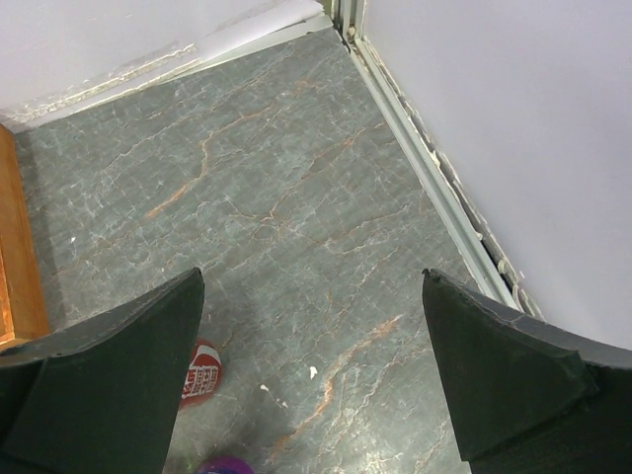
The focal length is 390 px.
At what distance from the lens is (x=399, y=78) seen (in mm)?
482

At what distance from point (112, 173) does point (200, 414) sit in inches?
10.91

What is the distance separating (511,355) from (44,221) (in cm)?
47.4

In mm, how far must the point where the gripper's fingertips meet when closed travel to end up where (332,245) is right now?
250

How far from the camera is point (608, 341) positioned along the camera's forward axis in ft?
1.088

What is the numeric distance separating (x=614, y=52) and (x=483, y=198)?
224 mm

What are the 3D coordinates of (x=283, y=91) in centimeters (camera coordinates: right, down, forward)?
(-3.8, -17.7, 46.2)

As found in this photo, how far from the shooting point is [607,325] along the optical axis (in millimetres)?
324

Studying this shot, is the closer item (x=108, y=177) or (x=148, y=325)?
(x=148, y=325)

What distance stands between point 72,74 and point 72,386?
0.478 m

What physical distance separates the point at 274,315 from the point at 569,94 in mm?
301

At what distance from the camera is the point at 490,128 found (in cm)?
36.4

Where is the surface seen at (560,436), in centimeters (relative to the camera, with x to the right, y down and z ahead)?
(4.4, 3.6, 6.8)

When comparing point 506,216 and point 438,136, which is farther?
point 438,136

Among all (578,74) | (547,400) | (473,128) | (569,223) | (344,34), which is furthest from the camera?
(344,34)

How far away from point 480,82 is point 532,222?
0.142 meters

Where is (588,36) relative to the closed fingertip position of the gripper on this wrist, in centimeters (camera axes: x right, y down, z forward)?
(16.9, -14.1, 8.5)

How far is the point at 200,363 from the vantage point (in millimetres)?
296

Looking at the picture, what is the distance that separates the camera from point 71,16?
385 mm

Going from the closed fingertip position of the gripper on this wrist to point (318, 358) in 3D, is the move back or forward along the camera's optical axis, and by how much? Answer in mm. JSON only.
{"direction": "forward", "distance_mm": 213}

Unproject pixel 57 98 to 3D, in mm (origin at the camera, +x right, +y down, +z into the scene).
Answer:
(-300, -163, 443)

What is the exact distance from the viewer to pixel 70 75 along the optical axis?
431 millimetres

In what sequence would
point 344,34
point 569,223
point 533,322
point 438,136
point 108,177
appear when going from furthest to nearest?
point 344,34 → point 438,136 → point 108,177 → point 569,223 → point 533,322

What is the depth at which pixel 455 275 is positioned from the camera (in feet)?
1.265

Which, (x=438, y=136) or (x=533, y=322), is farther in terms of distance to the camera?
(x=438, y=136)

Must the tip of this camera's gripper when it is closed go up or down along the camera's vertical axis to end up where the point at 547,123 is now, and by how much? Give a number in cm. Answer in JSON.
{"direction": "up", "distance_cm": 10.5}

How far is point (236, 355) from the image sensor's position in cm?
36.6
